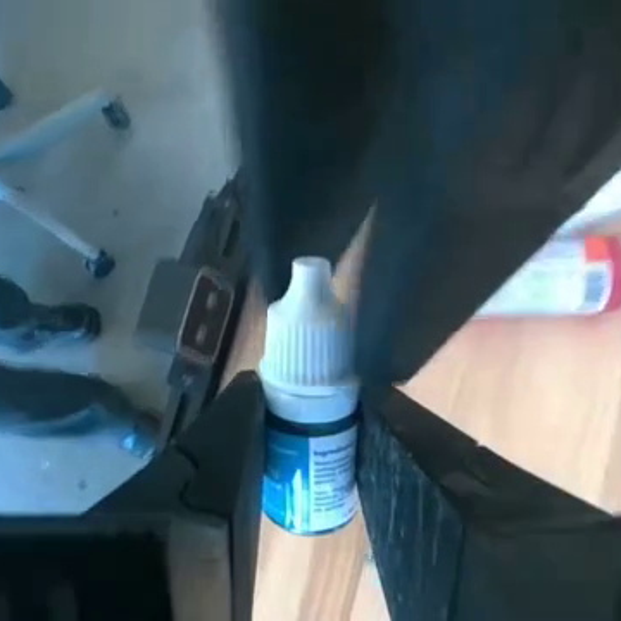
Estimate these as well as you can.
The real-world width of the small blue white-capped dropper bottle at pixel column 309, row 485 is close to 15 mm.
